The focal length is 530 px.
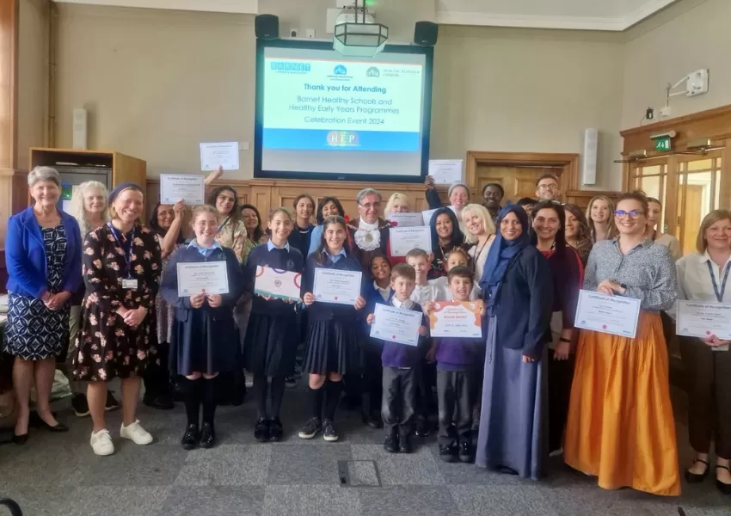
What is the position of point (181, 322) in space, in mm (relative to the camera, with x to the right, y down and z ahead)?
(-1066, 377, 3082)

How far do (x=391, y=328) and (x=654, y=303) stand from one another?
1.37 metres

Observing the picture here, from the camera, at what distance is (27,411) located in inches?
129

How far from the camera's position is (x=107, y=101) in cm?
613

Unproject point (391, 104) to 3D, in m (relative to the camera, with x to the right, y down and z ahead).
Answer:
(0.30, -1.78, 6.16)

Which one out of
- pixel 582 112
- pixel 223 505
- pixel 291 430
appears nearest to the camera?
pixel 223 505

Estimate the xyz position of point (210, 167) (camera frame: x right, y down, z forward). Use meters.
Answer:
(-1.29, -0.75, 4.40)

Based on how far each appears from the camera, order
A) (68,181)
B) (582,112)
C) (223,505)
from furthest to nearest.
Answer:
(582,112), (68,181), (223,505)

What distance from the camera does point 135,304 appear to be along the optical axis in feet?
10.0

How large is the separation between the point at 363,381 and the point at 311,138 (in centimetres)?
343

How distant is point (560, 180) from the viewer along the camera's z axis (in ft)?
22.1

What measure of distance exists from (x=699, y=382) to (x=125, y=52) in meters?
6.38

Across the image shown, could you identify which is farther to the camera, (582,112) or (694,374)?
(582,112)

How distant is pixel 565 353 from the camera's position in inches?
116

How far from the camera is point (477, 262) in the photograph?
3387 millimetres

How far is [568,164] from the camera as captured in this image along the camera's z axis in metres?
6.64

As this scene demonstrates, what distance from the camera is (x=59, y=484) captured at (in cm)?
277

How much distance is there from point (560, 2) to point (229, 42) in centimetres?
381

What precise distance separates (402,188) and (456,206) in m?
2.14

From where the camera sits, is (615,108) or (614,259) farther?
(615,108)

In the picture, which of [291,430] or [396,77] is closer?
[291,430]

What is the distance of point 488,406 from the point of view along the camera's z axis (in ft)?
9.47

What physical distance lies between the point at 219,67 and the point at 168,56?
23.0 inches
